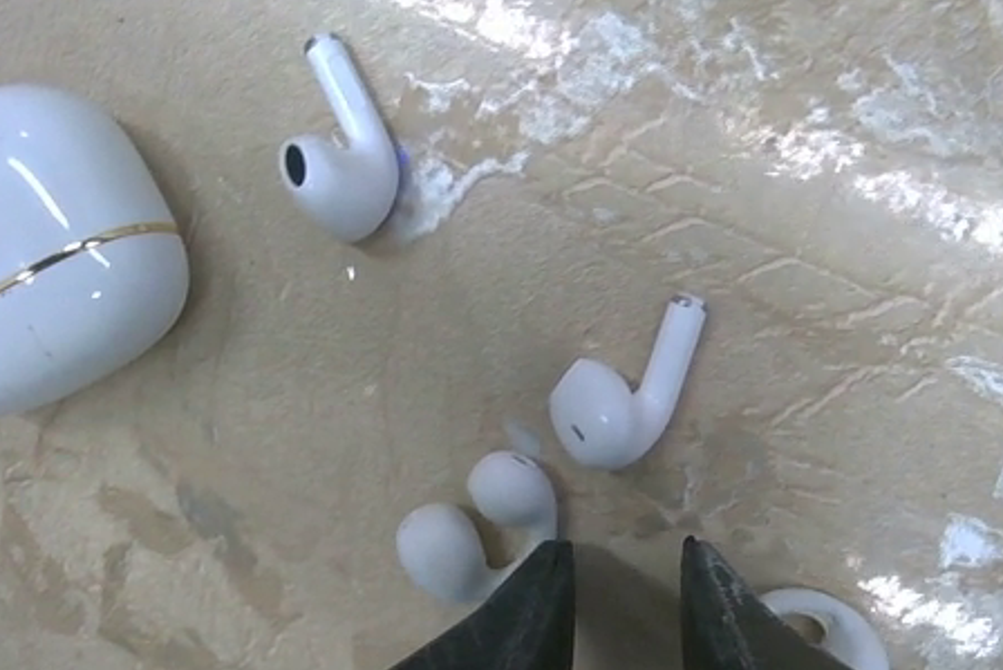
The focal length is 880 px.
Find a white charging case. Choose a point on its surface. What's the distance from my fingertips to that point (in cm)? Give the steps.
Where the fingertips would meet: at (625, 561), depth ≈ 14.9 cm
White charging case: at (41, 245), depth ≈ 13.0 cm
Ahead = object depth - fingertip depth = 13.0 - 14.9 = -1.9 cm
Right of the fingertips ≈ -8.7 cm
Down from the fingertips ≈ -4.9 cm
Total distance = √(ahead² + right² + down²) = √((-1.9)² + (-8.7)² + (-4.9)²) = 10.2 cm
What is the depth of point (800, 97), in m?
0.14
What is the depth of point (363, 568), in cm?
15.9
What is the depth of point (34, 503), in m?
0.16
